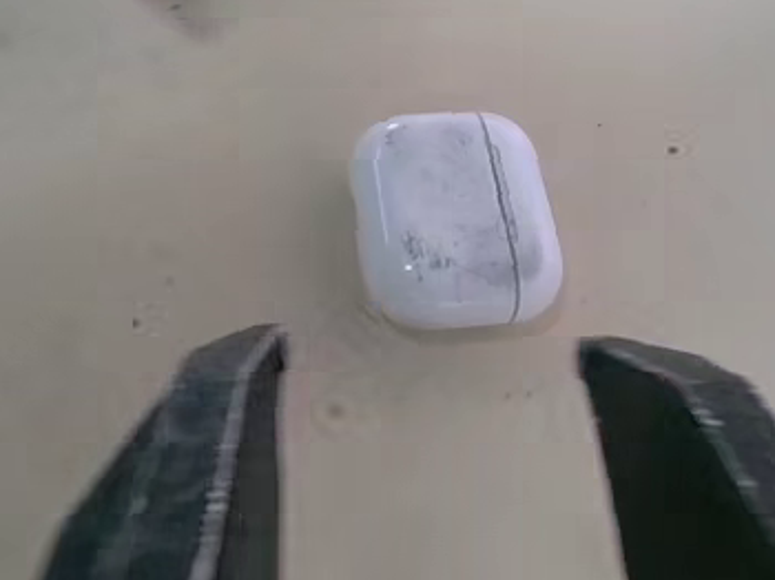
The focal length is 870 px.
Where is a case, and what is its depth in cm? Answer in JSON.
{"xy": [452, 220], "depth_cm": 19.4}
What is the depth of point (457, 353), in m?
0.185
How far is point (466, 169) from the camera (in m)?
0.199
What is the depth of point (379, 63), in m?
0.219
